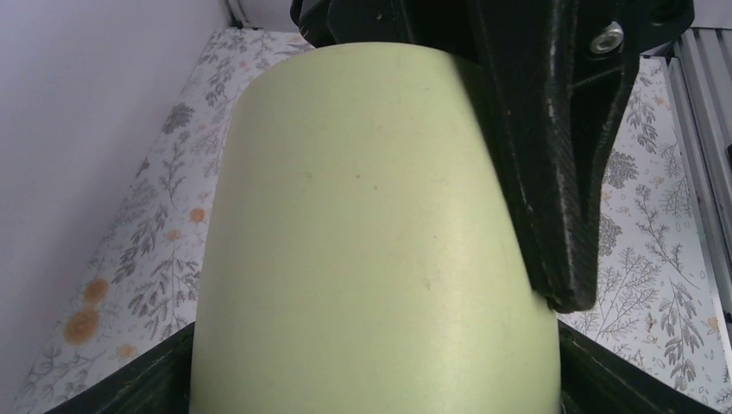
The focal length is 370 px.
- viewer distance to the spot at pixel (392, 197): 6.4 cm.
- closer one (the spot at pixel (22, 215), the spot at pixel (405, 238)): The spot at pixel (405, 238).
- depth to the pale yellow-green cup seen at (371, 242): 6.2 cm.
- the spot at pixel (97, 74) z distance from camera: 43.3 cm.
- the spot at pixel (598, 47) z-depth: 8.5 cm.
